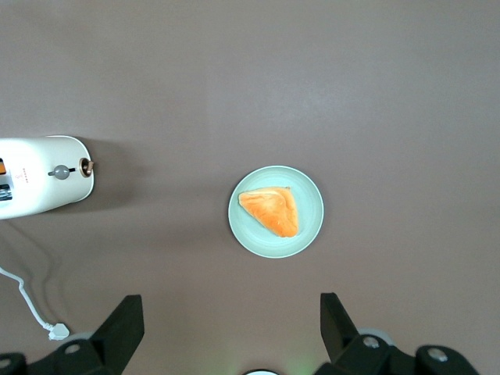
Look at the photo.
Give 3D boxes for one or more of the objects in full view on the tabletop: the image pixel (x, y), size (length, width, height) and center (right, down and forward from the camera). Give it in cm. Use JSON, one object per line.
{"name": "light green plate", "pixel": [255, 237], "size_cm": [19.8, 19.4, 1.9], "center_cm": [5.6, 5.4, 64.4]}

